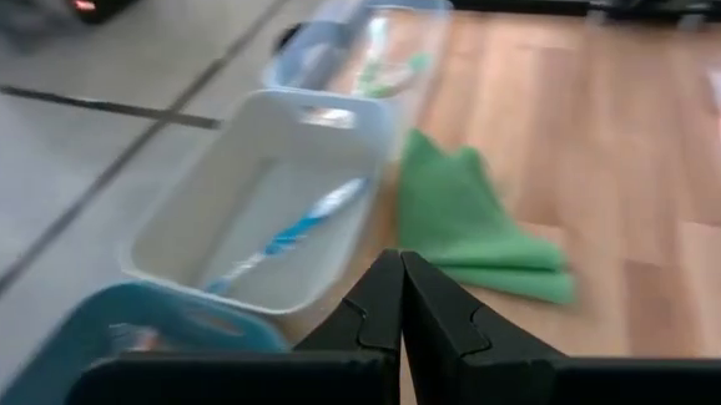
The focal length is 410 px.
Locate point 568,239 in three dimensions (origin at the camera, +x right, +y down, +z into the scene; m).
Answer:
(0.167, 0.030, 0.321)

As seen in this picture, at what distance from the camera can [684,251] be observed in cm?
30.3

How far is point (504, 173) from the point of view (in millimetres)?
376

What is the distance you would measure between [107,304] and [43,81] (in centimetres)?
294.7

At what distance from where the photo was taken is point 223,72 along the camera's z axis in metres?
2.313

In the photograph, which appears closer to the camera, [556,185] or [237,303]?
[237,303]

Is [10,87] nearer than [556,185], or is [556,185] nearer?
[556,185]

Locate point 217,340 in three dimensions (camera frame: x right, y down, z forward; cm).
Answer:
(-9.0, 8.7, 25.4)

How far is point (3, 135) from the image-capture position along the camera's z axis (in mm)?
2098

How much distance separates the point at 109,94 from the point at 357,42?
228.7 cm

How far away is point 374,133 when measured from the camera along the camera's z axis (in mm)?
349

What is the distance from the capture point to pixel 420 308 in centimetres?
7.8

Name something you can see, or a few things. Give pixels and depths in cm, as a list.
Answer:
- green cloth [479, 228]: 32.5 cm

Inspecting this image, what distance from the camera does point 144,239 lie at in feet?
0.882

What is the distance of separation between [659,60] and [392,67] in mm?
310

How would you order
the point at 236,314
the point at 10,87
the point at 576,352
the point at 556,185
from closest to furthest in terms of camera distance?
the point at 236,314, the point at 576,352, the point at 556,185, the point at 10,87

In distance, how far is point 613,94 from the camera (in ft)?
1.424

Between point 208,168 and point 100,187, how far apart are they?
5.730 feet
